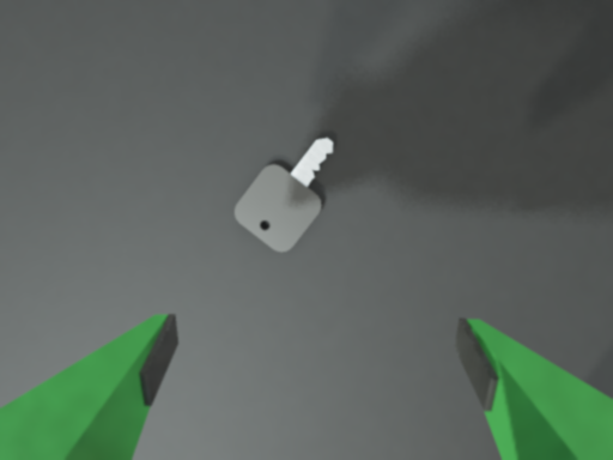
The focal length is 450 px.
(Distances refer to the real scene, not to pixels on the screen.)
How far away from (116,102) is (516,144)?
0.500 ft

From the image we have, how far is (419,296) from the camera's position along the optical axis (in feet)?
0.575

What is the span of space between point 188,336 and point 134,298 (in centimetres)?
2.7

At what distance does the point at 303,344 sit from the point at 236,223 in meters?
0.055

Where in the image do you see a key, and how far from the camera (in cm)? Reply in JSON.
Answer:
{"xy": [283, 200], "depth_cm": 17.1}

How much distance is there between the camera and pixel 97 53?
0.172 m

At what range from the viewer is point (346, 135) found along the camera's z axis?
17.0cm

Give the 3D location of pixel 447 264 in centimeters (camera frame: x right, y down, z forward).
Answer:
(5.4, 1.3, 17.3)

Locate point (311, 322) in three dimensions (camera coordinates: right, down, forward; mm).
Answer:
(2, 37, 179)

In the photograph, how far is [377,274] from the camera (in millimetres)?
175

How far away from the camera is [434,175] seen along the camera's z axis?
0.169 meters

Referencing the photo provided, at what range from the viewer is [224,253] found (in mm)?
178

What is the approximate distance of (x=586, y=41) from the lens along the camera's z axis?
0.526ft

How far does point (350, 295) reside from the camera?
6.97 inches

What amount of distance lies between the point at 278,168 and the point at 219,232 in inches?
1.37
